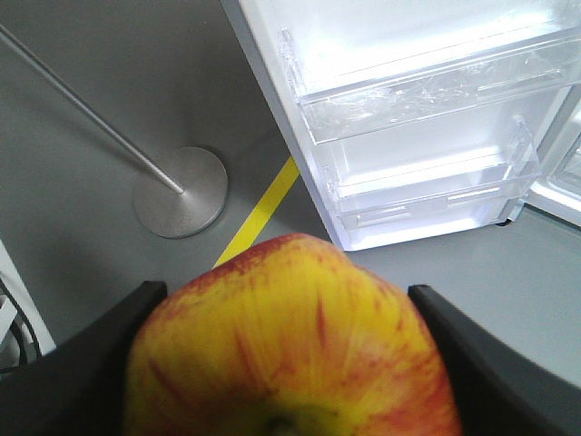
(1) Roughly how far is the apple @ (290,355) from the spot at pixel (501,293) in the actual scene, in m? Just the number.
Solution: 1.054
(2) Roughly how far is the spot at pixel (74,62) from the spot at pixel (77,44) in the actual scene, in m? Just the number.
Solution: 0.089
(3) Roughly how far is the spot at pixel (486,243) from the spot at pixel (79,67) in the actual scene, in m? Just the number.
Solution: 1.471
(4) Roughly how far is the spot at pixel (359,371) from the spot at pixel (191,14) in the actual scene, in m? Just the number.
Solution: 1.687
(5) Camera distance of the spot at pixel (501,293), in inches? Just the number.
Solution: 39.6
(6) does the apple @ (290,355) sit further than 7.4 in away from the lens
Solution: Nope
